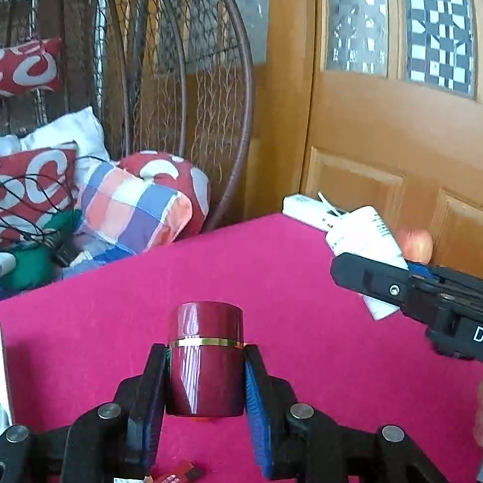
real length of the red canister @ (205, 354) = 4.0 cm
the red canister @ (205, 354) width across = 2.6 cm
